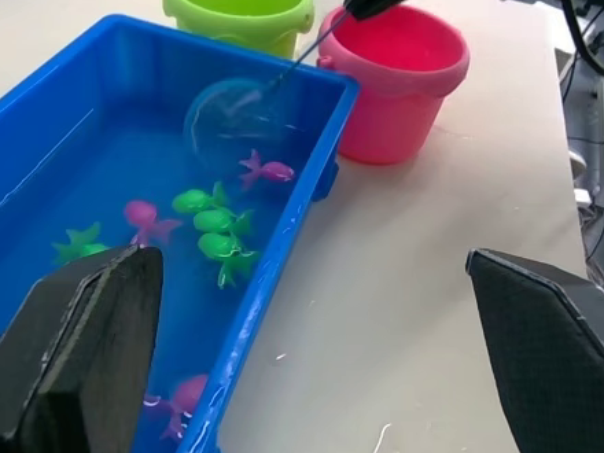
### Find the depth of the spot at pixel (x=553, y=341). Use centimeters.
About 7.0 centimeters

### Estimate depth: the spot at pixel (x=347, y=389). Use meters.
About 0.289 meters

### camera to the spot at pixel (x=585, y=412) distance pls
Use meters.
About 0.063 meters

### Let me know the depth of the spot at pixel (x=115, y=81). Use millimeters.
About 393 millimeters

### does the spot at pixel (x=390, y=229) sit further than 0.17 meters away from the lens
Yes

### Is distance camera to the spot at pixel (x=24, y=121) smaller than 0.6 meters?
Yes

